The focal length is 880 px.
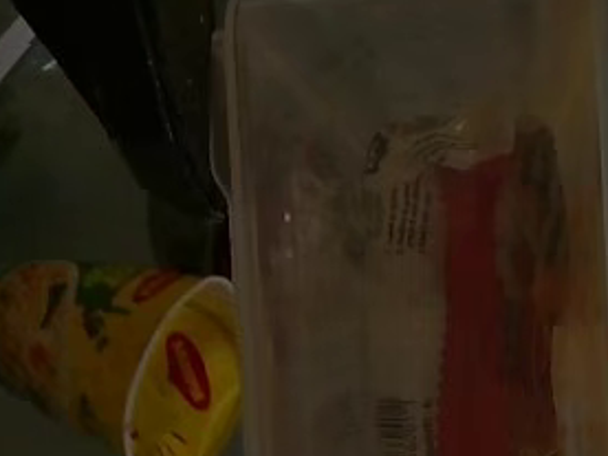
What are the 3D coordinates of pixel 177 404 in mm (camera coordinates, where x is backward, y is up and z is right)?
(-405, -83, -59)

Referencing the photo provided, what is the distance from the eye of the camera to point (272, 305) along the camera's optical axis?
0.12m

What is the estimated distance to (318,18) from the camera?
0.11 m

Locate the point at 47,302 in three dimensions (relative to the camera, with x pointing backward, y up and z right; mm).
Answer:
(-392, -34, -114)

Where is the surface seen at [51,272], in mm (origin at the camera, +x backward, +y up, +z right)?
(-403, -21, -115)

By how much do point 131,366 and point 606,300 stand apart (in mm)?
295

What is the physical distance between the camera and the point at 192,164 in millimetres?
105

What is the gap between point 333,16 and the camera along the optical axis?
11.3 cm

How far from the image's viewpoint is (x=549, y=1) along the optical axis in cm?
10.3

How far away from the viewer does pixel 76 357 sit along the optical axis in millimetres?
373

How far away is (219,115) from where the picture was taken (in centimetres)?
11.2

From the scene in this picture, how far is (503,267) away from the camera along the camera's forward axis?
11.4cm

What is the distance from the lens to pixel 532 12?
10.5cm

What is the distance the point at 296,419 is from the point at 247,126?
0.139 feet

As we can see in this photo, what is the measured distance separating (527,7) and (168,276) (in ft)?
0.99
